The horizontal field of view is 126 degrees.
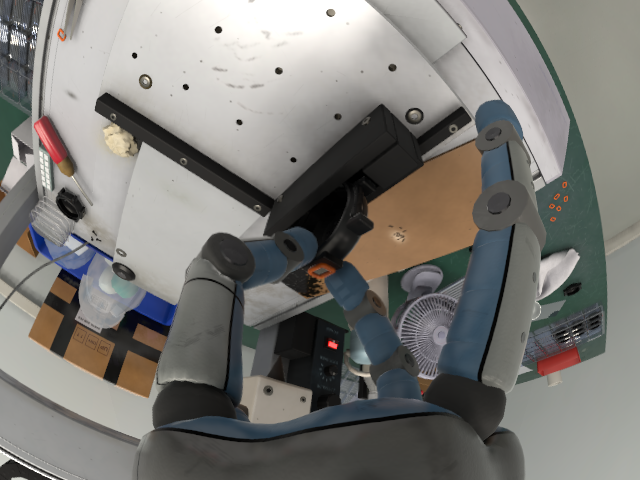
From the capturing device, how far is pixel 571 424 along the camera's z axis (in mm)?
1013

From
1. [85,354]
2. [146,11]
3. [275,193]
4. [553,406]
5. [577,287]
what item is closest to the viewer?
[146,11]

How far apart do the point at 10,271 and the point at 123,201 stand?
77.5 centimetres

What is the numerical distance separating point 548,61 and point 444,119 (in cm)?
25.3

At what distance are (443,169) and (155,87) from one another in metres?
0.20

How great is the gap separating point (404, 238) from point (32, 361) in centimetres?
97.0

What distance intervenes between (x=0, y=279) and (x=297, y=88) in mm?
1001

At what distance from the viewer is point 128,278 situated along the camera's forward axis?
0.34 meters

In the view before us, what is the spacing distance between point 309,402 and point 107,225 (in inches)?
12.41

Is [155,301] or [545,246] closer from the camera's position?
[545,246]

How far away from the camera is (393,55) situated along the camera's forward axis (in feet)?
0.35

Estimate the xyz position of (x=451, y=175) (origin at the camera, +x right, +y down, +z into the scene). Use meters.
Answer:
(0.098, -0.048, 0.200)

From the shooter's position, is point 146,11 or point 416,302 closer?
point 146,11

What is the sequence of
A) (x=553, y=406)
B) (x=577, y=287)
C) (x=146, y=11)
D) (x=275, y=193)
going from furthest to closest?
(x=553, y=406) > (x=577, y=287) > (x=275, y=193) > (x=146, y=11)

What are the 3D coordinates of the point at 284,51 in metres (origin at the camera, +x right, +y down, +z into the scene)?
(-0.016, -0.085, 0.112)

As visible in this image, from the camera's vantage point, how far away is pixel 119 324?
51.1cm

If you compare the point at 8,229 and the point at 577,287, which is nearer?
the point at 8,229

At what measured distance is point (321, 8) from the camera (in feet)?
0.31

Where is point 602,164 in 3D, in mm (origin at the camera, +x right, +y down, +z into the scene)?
(1441, -385, 955)

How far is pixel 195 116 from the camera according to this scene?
141 millimetres

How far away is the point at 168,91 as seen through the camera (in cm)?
12.9

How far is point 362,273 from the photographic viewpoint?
30.8 centimetres

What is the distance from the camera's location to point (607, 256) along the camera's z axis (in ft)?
4.23
